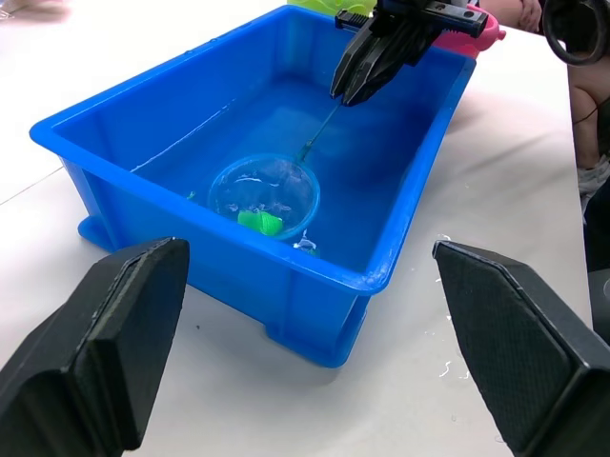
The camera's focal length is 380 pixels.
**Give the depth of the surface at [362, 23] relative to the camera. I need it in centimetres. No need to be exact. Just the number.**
29

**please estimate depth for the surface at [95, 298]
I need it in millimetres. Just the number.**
64

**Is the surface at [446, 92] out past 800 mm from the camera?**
No

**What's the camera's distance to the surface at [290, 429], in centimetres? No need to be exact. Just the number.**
18

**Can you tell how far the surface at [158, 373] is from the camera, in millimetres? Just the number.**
76

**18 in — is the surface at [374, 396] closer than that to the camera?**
Yes

